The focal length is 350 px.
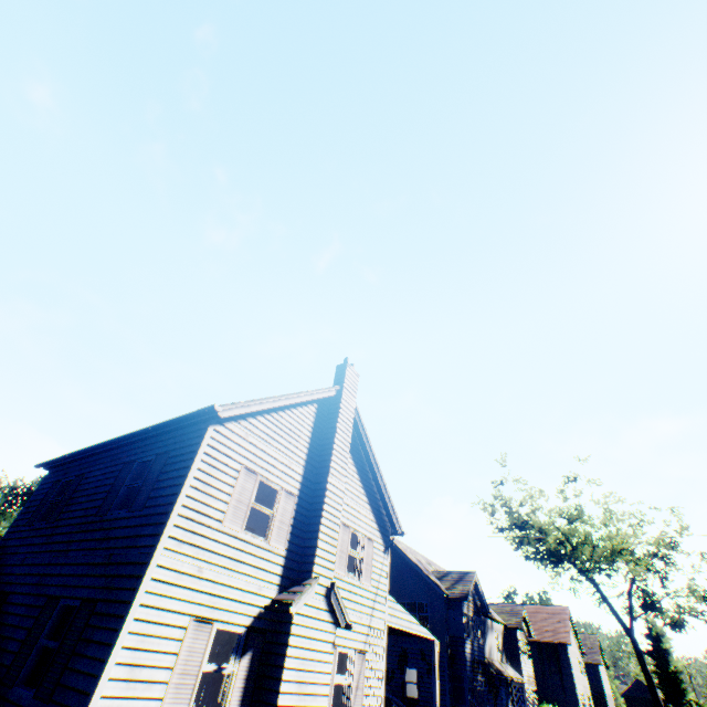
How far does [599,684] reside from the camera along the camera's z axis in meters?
56.5

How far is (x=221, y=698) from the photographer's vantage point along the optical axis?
807 centimetres

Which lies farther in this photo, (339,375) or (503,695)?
(503,695)

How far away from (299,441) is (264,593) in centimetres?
450

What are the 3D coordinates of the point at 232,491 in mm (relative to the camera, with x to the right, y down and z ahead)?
(-3278, 3726, 9578)

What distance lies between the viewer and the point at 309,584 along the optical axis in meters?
9.88

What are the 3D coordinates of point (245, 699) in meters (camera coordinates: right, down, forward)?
(-2.51, 8.07, 8.23)

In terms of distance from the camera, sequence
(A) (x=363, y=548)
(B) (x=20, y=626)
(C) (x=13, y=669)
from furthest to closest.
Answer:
(A) (x=363, y=548) > (B) (x=20, y=626) > (C) (x=13, y=669)

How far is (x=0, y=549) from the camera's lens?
40.2ft

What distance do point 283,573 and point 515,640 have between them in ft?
133

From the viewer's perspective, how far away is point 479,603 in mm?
28469

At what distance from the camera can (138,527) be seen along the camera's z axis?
27.9 feet

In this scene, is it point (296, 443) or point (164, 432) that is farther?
point (296, 443)

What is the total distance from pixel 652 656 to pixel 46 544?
250 ft

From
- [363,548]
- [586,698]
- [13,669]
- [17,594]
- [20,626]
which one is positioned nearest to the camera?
[13,669]

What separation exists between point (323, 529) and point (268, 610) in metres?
2.60

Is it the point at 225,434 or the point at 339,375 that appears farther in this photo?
the point at 339,375

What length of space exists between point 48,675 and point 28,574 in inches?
173

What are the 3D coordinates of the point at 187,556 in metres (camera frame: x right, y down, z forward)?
(-3.80, 4.64, 8.09)

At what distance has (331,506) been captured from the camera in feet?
39.2

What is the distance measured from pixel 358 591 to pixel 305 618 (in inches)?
146

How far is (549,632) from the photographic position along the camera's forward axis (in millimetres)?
43375

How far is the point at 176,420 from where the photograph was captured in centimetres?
1000
